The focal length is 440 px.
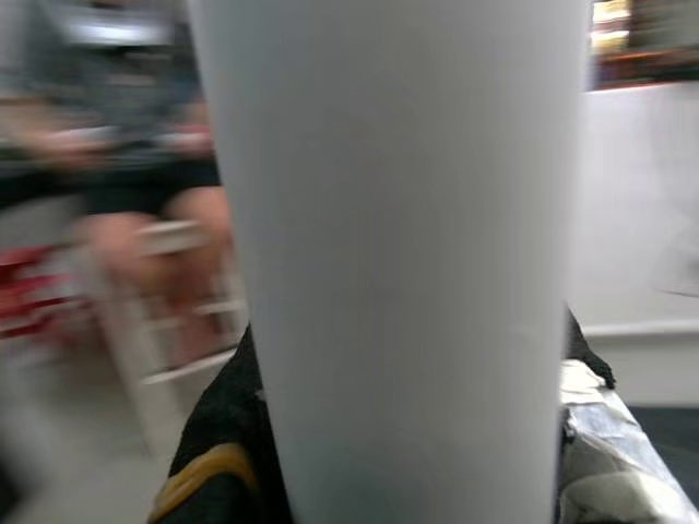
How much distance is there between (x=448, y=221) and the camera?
1.85 inches

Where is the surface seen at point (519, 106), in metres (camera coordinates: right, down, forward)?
(0.018, -0.015, 0.046)

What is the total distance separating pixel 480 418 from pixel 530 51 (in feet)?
0.14

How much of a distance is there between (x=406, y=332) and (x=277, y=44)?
0.03 m

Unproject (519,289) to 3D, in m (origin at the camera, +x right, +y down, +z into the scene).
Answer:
(0.020, 0.004, 0.051)

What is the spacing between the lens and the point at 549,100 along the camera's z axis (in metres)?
0.05

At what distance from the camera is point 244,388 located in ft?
0.20

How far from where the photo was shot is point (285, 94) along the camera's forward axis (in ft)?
0.15

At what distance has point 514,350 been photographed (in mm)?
53

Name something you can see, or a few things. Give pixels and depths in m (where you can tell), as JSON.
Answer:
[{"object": "seated person", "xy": [142, 164]}, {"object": "leg", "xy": [404, 263], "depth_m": 0.048}]

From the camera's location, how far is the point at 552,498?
6.2cm

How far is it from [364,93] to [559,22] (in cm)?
2.3

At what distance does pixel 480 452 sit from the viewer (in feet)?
0.18

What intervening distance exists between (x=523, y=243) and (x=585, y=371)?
0.03 metres

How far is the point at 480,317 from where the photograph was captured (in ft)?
0.17
